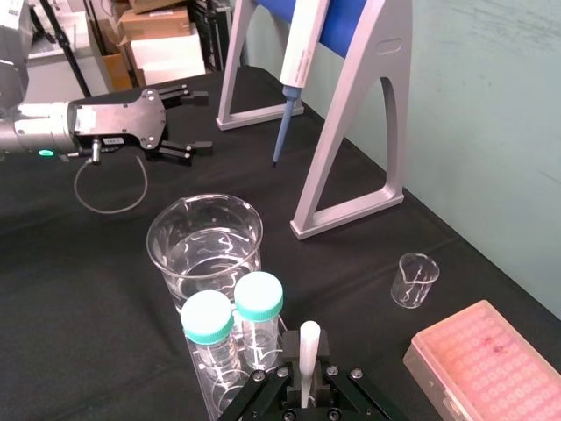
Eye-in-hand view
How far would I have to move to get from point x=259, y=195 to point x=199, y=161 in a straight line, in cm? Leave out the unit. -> 12.6
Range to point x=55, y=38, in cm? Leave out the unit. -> 102.9
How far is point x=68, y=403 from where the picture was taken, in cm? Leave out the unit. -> 29.9
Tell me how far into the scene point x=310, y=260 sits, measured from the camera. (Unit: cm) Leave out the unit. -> 40.9
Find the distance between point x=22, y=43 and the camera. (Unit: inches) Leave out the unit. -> 10.9
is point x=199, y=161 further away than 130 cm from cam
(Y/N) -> N
